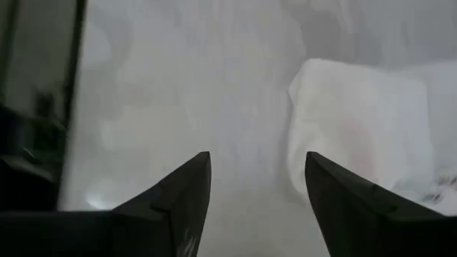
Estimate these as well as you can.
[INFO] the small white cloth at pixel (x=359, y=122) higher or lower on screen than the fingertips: higher
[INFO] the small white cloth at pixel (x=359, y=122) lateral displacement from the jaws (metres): right 0.113
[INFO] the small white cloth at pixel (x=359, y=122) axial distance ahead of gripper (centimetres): 12.9
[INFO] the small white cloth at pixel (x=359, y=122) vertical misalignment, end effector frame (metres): down 0.029
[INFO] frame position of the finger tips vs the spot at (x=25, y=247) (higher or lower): higher
